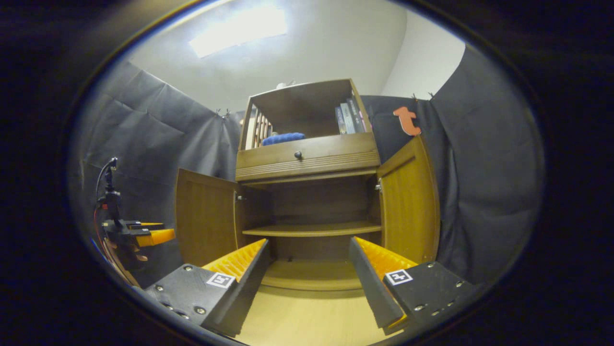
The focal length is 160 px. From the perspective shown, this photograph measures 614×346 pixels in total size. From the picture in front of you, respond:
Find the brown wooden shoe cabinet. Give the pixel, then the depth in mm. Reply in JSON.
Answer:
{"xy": [307, 163], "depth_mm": 556}

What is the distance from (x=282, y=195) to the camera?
0.902m

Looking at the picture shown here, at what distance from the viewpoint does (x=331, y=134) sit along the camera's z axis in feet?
3.357

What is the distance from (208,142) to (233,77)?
188.7 centimetres

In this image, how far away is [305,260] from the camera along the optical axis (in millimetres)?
789

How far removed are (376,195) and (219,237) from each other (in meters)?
0.631

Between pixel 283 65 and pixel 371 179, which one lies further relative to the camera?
pixel 283 65

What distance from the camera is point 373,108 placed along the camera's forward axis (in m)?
1.030

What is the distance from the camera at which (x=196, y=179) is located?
41.5cm

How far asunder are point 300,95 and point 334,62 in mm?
1874

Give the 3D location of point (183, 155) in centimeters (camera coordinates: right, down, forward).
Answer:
(-77.5, -14.7, 72.3)

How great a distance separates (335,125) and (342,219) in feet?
2.339

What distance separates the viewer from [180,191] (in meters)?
0.346

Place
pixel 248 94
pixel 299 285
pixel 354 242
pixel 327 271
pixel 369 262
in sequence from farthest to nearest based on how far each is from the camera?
pixel 248 94 → pixel 327 271 → pixel 299 285 → pixel 354 242 → pixel 369 262

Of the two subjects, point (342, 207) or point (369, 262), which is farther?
point (342, 207)

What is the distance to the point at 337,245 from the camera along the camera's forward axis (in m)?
0.786

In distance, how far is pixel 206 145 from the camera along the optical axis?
93.2 cm

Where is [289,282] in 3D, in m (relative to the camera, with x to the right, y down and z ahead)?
(-0.076, 0.492, 0.488)
